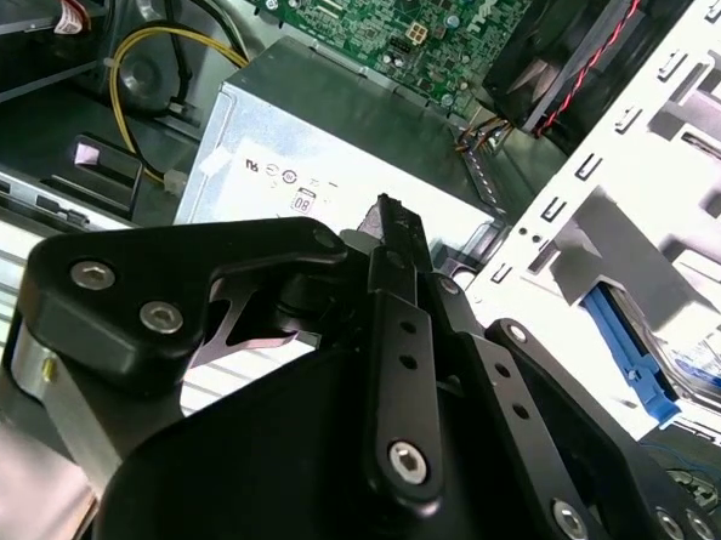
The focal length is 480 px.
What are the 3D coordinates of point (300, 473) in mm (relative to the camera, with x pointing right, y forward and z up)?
(-8, 65, -27)

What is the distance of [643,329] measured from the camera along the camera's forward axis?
337mm

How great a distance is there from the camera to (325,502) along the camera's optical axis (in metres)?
0.063

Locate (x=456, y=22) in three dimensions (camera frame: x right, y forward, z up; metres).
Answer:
(0.060, 0.294, 0.154)

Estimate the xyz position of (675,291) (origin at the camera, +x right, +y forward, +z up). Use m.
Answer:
(0.180, 0.274, -0.013)

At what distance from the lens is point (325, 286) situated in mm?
110

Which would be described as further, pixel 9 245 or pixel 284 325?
pixel 9 245

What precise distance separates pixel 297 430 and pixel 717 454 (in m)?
2.276

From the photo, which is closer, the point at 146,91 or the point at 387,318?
the point at 387,318

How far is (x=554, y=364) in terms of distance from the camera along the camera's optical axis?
0.110 m

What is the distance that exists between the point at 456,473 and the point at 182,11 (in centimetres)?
33.6

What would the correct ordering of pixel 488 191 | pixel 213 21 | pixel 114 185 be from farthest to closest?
pixel 213 21
pixel 488 191
pixel 114 185

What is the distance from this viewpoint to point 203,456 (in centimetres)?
6.1

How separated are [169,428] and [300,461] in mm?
18

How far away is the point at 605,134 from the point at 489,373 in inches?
5.46

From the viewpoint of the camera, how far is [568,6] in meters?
0.209

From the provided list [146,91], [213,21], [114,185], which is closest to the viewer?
[114,185]

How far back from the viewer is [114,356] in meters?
0.069

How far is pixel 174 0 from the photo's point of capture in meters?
0.306

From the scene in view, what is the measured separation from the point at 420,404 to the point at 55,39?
303 mm

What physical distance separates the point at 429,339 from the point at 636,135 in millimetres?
146

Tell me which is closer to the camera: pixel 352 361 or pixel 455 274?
pixel 352 361

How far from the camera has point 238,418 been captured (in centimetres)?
6.8
